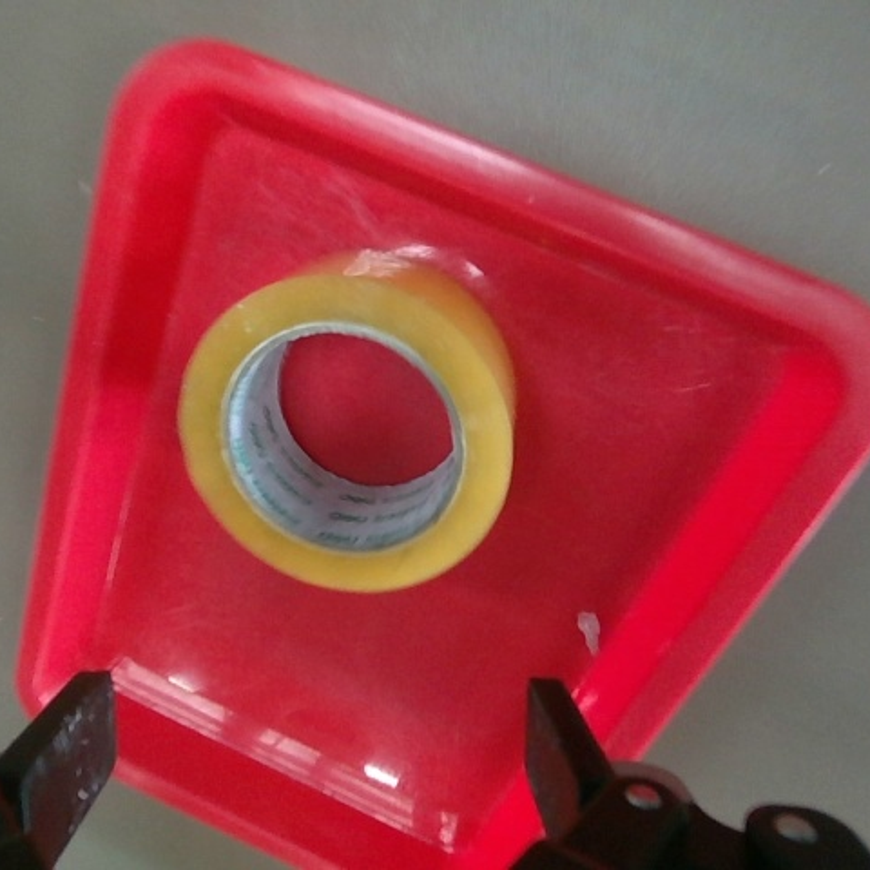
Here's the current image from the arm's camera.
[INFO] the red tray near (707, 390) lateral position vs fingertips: right by 12.8 centimeters
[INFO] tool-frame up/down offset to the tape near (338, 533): up by 1.4 centimeters
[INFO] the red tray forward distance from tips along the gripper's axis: 8.6 centimeters
